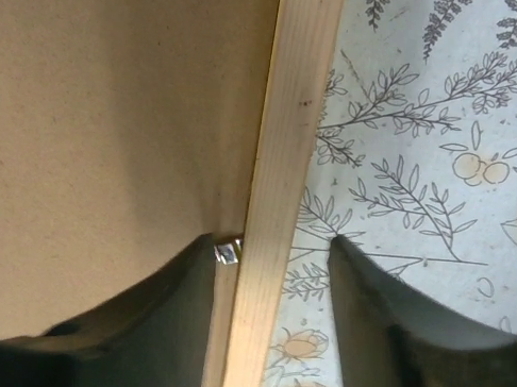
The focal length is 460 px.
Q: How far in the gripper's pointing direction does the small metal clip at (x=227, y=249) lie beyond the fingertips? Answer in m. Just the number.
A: 0.005
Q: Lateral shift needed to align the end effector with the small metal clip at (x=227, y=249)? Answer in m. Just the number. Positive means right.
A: -0.015
